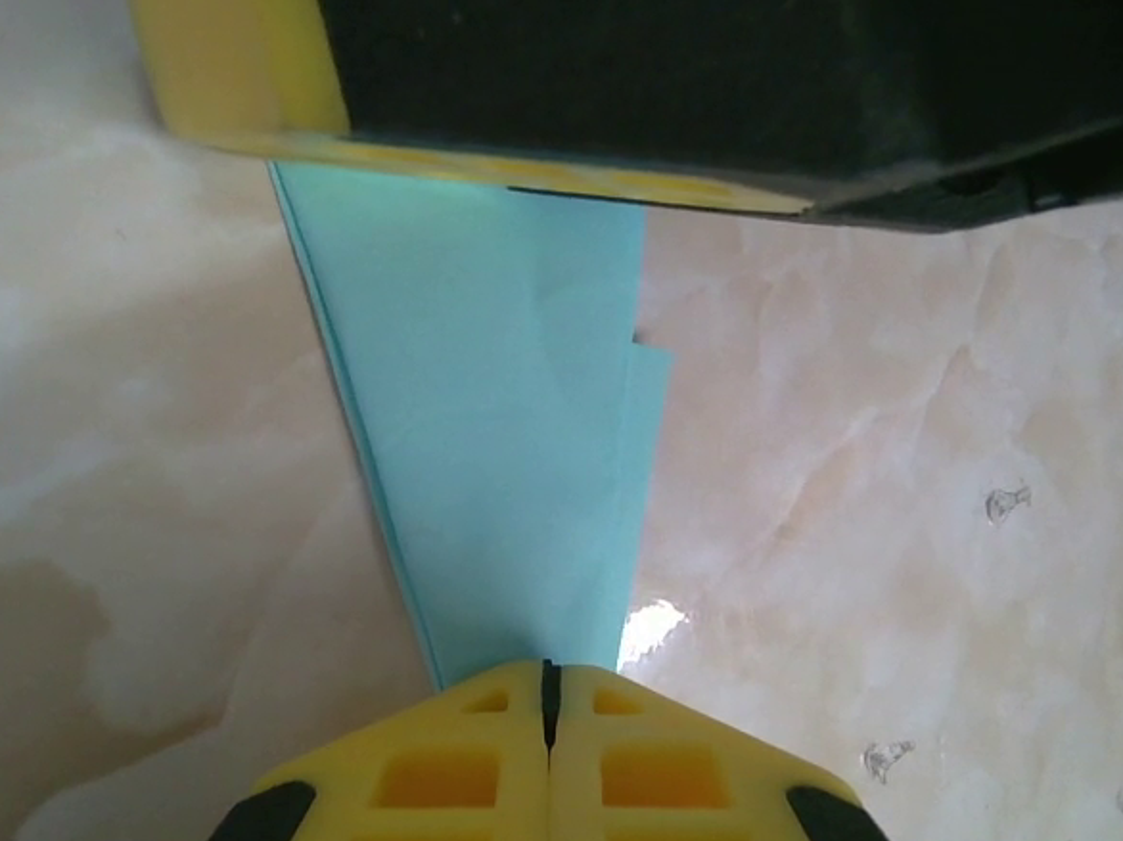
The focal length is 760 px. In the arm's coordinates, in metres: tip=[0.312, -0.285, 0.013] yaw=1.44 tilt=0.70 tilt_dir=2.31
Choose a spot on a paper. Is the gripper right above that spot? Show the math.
Paper: pixel (472, 305)
Spot straight below the gripper: (538, 700)
Error right in the image ~ -0.009 m
Error up in the image ~ 0.049 m
Image right, in the arm's axes = (cos(yaw), sin(yaw)) = (cos(1.44), sin(1.44)) = (0.130, 0.991)
Image up, in the arm's axes = (-sin(yaw), cos(yaw)) = (-0.991, 0.130)
Move = error right * image right + error up * image up = -0.009 * (0.130, 0.991) + 0.049 * (-0.991, 0.130) = (-0.050, -0.003) m
New position = tip + move = (0.312, -0.285) + (-0.050, -0.003) = (0.262, -0.288) m
Distance to move = sqrt((-0.050)**2 + (-0.003)**2) = 0.050 m
Lined up (within 0.02 m)? 0.050 >= 0.02, so no
